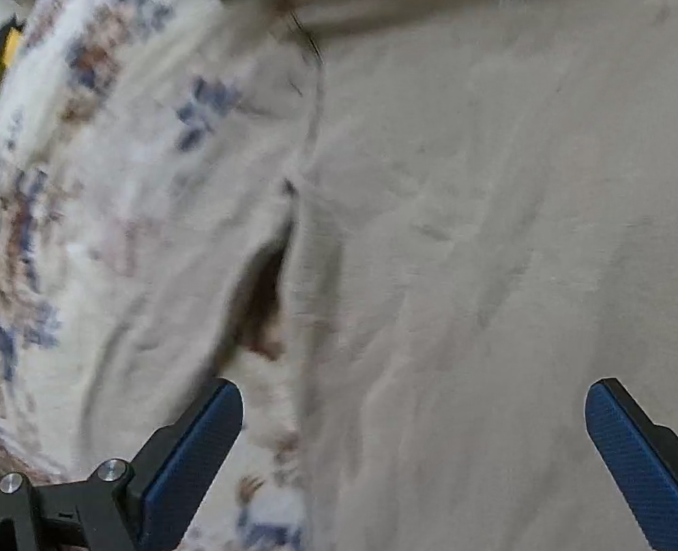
1. Could you figure out which of the surface at (318,170) and the surface at (402,458) is farther away?
The surface at (318,170)
2. How far does the camera sit from the surface at (99,22) in inches? Roughly is fine.
~18in
3. Could you check which is nearer to the camera, the surface at (407,215) or the surface at (279,85)?
The surface at (407,215)
